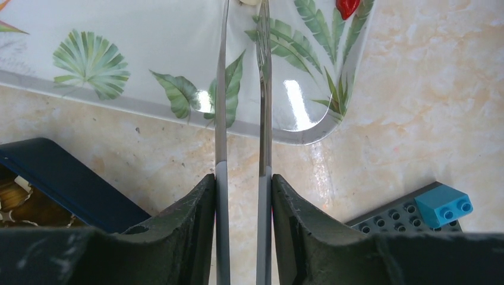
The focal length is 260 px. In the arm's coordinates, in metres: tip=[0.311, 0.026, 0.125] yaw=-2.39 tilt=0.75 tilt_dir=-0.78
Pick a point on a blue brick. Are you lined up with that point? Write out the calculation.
Blue brick: pixel (443, 204)
Spot straight below the gripper: (250, 152)
Offset right in the image ~ 0.173 m
Offset up in the image ~ -0.040 m
Image right, in the arm's axes = (cos(yaw), sin(yaw)) = (cos(-2.39), sin(-2.39)) = (-0.731, -0.683)
Image up, in the arm's axes = (-sin(yaw), cos(yaw)) = (0.683, -0.731)
Move = offset right * image right + offset up * image up = 0.173 * (-0.731, -0.683) + (-0.040) * (0.683, -0.731) = (-0.154, -0.089) m
Target = tip + move = (0.311, 0.026) + (-0.154, -0.089) = (0.157, -0.063) m
Length of the move = sqrt((-0.154)**2 + (-0.089)**2) = 0.178 m
Lined up (within 0.02 m)? 0.178 >= 0.02, so no
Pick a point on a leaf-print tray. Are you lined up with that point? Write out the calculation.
Leaf-print tray: pixel (117, 54)
Spot straight below the gripper: (250, 152)
Offset right in the image ~ -0.123 m
Offset up in the image ~ 0.092 m
Image right, in the arm's axes = (cos(yaw), sin(yaw)) = (cos(-2.39), sin(-2.39)) = (-0.731, -0.683)
Image up, in the arm's axes = (-sin(yaw), cos(yaw)) = (0.683, -0.731)
Move = offset right * image right + offset up * image up = -0.123 * (-0.731, -0.683) + 0.092 * (0.683, -0.731) = (0.153, 0.017) m
Target = tip + move = (0.311, 0.026) + (0.153, 0.017) = (0.464, 0.043) m
Length of the move = sqrt(0.153**2 + 0.017**2) = 0.154 m
Lined up (within 0.02 m)? 0.154 >= 0.02, so no
